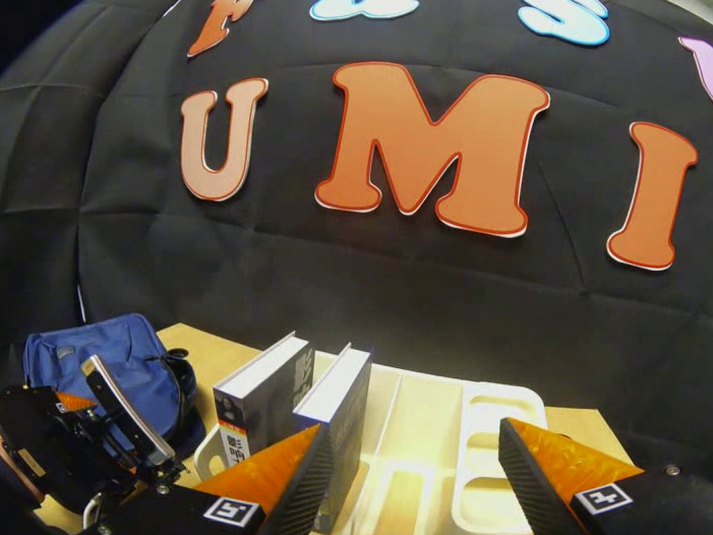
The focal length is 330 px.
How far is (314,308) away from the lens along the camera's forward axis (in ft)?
2.145

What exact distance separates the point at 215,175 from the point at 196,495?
0.700 m

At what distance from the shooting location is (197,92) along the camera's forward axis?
0.600 meters

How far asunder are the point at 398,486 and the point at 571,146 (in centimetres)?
63.4

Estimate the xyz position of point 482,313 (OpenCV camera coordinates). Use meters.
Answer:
(0.218, 0.090, 0.533)

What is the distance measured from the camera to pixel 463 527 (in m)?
0.165

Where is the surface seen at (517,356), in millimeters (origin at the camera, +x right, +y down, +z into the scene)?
(298, 188, 538)

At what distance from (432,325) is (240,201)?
0.475 metres

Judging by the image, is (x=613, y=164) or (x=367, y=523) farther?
(x=613, y=164)

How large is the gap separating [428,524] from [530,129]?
650 millimetres

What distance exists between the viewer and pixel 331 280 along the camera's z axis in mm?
616

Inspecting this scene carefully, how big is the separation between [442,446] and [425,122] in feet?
1.776

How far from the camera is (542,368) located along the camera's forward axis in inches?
20.74

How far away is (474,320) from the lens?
1.781 feet

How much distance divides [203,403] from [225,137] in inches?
23.73

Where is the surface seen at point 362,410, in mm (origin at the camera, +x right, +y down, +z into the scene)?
(3, 197, 365)

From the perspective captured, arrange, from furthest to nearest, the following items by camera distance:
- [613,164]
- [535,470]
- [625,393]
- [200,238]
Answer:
[200,238]
[625,393]
[613,164]
[535,470]

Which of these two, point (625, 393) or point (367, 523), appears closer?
point (367, 523)

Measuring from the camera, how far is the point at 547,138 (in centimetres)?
40.5

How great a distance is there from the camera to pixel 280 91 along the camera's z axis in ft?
1.750

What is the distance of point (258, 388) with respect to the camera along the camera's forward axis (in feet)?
0.812

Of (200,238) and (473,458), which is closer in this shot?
(473,458)

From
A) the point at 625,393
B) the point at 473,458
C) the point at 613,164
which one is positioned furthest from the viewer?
the point at 625,393
